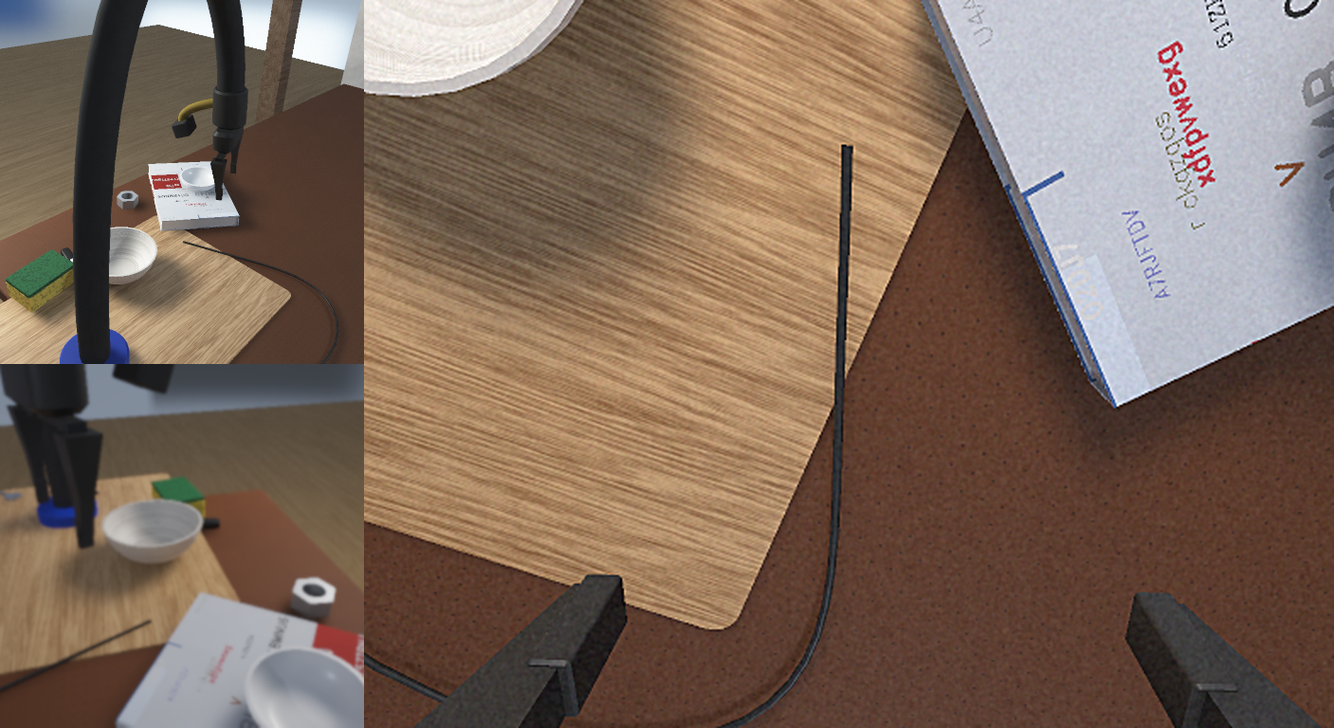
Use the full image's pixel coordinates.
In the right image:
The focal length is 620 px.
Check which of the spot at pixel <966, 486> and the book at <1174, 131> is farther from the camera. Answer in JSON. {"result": "spot at pixel <966, 486>"}
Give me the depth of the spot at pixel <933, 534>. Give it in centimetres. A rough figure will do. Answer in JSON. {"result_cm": 26}
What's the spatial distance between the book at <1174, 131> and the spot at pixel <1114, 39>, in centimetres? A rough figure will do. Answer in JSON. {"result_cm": 3}
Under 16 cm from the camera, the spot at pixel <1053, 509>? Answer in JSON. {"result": false}
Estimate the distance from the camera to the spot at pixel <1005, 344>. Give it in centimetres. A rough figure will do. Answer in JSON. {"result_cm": 23}
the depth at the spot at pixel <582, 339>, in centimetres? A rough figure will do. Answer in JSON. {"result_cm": 23}
